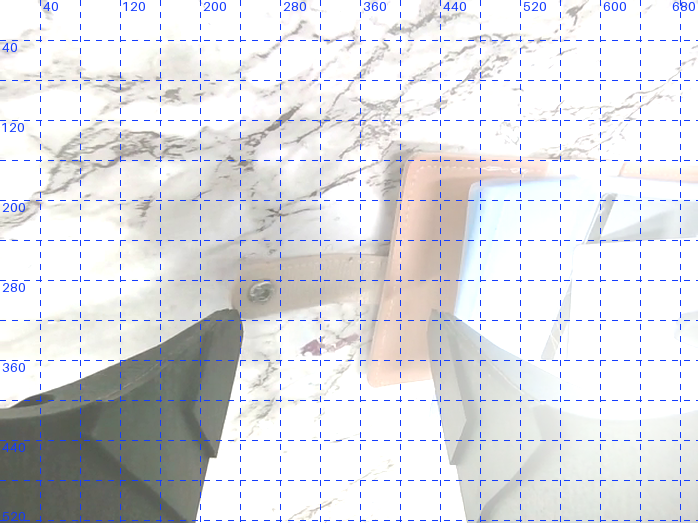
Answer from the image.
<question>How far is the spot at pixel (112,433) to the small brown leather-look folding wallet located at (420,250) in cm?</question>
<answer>roughly 12.2 centimeters</answer>
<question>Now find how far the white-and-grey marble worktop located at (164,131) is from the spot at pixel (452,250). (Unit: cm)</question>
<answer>roughly 11.1 centimeters</answer>
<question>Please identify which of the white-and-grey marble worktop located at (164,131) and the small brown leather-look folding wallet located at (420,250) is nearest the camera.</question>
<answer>the white-and-grey marble worktop</answer>
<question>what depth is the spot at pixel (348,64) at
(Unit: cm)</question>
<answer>roughly 13.3 centimeters</answer>
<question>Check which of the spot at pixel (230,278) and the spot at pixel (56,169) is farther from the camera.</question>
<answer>the spot at pixel (230,278)</answer>
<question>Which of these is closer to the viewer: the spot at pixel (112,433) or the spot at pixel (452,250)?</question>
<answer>the spot at pixel (112,433)</answer>
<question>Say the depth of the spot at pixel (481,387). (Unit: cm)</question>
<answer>roughly 9.3 centimeters</answer>
